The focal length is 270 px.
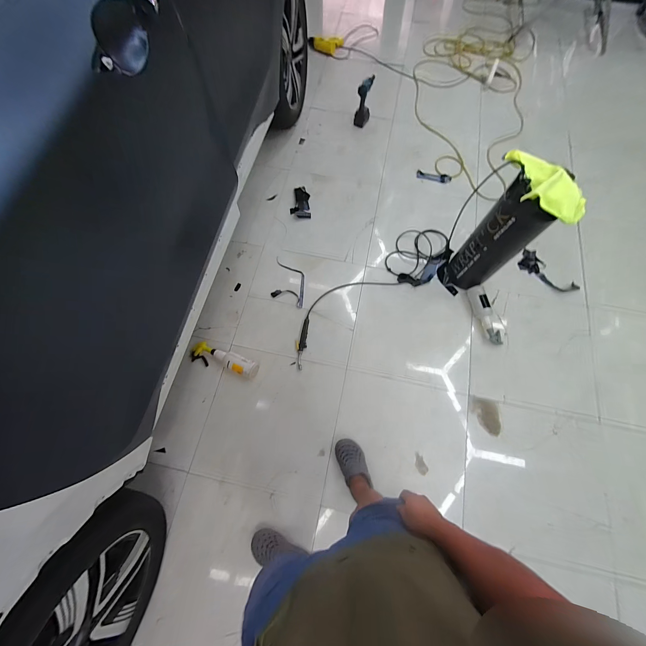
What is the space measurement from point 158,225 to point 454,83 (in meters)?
2.452

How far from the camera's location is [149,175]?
729mm

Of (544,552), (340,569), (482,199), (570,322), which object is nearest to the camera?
(340,569)

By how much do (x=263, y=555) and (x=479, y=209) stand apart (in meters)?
2.092

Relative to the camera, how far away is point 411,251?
1.567 metres

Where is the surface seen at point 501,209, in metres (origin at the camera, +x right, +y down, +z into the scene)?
(0.684, -0.435, 1.046)

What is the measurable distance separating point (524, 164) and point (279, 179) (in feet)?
4.254

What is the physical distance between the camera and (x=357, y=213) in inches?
66.10

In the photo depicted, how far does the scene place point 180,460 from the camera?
1252 millimetres

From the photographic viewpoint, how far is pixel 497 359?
1.384 meters

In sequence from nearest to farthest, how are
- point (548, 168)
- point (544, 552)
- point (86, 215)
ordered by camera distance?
1. point (86, 215)
2. point (548, 168)
3. point (544, 552)

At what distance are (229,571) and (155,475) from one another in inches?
19.91

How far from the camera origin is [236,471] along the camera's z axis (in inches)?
49.21

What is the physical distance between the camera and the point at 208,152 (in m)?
0.873

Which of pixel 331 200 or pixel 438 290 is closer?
pixel 438 290

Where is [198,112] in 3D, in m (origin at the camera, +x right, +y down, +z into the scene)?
(-0.357, -0.602, 0.782)

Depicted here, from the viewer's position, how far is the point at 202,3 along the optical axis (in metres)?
0.696

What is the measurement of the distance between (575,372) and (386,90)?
2171 mm

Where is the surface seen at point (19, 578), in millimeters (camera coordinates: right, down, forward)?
(-603, 507, 543)

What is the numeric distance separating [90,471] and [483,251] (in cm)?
157.2

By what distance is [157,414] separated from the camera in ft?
3.176

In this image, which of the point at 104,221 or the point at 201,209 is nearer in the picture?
the point at 104,221

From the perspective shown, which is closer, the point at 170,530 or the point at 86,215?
the point at 86,215
